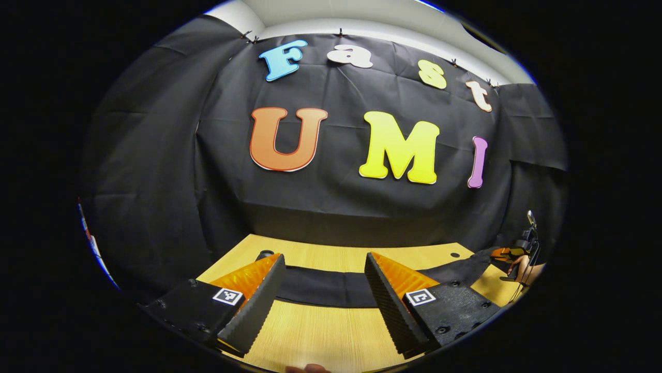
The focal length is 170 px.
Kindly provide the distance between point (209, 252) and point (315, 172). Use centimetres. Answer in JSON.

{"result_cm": 66.8}

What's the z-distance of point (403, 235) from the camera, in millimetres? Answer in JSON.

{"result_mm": 650}

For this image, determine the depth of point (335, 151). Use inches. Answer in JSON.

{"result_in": 23.3}

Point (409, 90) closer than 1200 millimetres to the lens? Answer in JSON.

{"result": true}

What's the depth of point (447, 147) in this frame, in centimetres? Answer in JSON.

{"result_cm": 58.4}

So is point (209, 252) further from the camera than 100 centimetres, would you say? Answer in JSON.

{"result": false}

